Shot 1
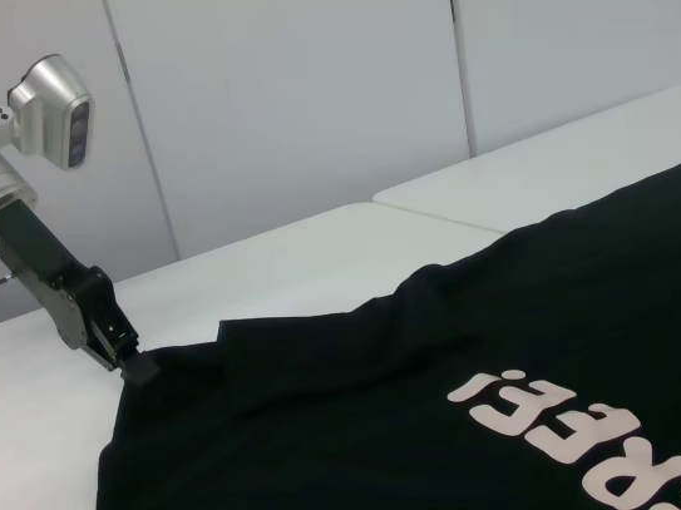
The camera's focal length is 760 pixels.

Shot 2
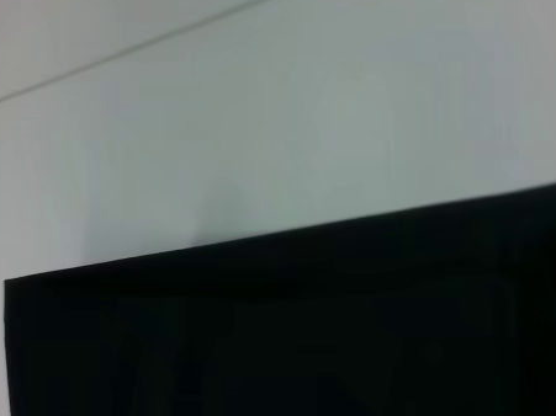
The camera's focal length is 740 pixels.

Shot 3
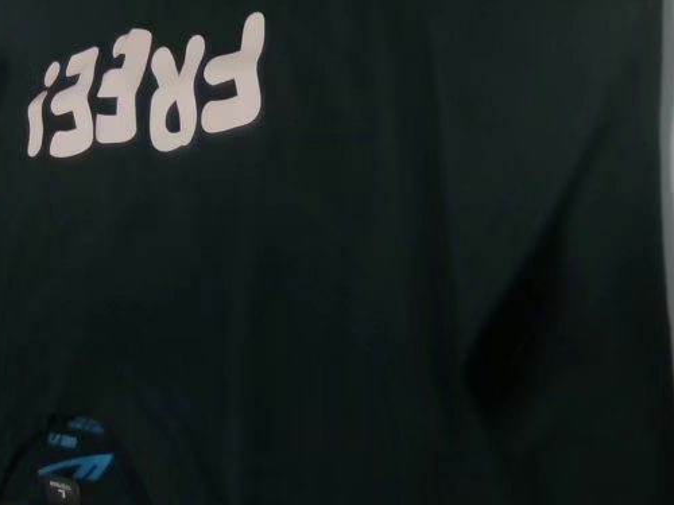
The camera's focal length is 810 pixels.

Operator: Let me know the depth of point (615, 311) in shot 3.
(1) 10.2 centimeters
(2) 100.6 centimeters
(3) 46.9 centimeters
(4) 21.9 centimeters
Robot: 4
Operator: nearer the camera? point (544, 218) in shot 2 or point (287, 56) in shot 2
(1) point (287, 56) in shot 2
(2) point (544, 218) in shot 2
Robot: 2
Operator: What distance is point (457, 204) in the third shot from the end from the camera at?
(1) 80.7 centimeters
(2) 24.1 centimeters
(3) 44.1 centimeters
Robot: 1
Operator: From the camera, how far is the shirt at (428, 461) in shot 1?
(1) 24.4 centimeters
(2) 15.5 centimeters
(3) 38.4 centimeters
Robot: 3
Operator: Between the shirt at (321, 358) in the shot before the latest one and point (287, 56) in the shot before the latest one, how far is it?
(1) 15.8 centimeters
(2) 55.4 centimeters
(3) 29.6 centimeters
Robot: 1
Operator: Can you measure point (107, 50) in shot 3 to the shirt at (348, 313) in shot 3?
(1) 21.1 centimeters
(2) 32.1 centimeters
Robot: 1
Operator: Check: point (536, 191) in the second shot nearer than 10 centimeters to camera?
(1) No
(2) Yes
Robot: 1
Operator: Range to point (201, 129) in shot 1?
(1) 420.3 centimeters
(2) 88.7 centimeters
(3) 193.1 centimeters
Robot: 2
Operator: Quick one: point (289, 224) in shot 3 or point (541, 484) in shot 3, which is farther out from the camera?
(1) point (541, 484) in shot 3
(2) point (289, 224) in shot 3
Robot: 2
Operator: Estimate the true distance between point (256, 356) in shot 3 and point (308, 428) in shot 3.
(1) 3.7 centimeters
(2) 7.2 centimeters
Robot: 1
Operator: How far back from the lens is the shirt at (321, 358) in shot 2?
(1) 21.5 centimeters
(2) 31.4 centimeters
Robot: 2
